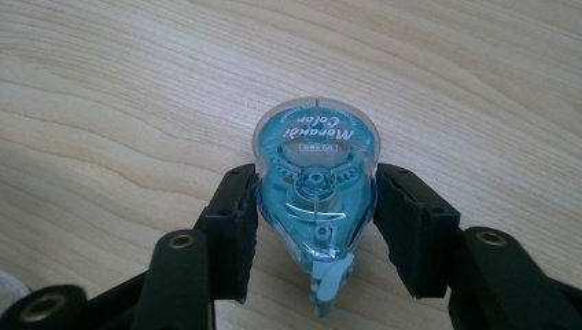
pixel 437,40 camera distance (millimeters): 163
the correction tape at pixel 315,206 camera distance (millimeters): 84
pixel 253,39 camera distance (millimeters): 162
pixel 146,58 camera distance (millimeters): 157
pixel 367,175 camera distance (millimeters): 91
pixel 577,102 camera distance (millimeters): 152
